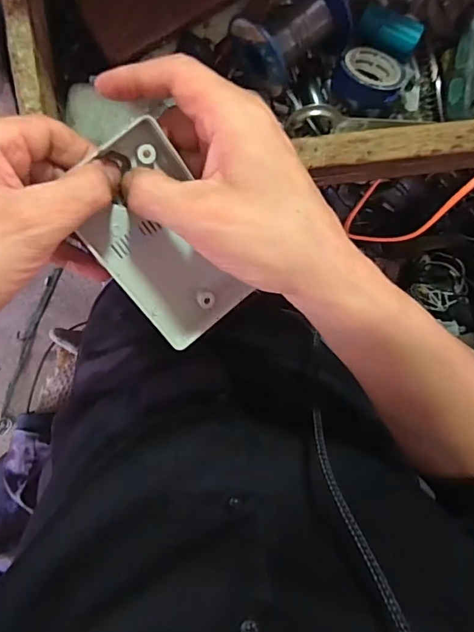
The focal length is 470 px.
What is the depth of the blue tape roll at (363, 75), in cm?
37.8
